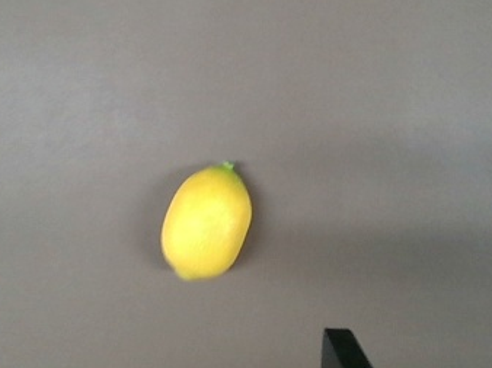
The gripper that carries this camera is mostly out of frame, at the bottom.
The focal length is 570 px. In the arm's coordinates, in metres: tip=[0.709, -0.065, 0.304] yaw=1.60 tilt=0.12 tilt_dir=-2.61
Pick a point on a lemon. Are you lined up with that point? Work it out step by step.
Lemon: at (208, 216)
Where the gripper would land: (198, 233)
Offset right in the picture ~ 0.007 m
Offset up in the picture ~ 0.013 m
Picture right, in the arm's axes = (cos(yaw), sin(yaw)) = (cos(1.60), sin(1.60)) = (-0.029, 1.000)
Picture up, in the arm's axes = (-sin(yaw), cos(yaw)) = (-1.000, -0.029)
Move = offset right * picture right + offset up * picture up = 0.007 * (-0.029, 1.000) + 0.013 * (-1.000, -0.029) = (-0.013, 0.007) m
New position = tip + move = (0.709, -0.065) + (-0.013, 0.007) = (0.696, -0.058) m
Length of the move = sqrt((-0.013)**2 + 0.007**2) = 0.015 m
Lined up (within 0.02 m)? 0.015 < 0.02, so yes
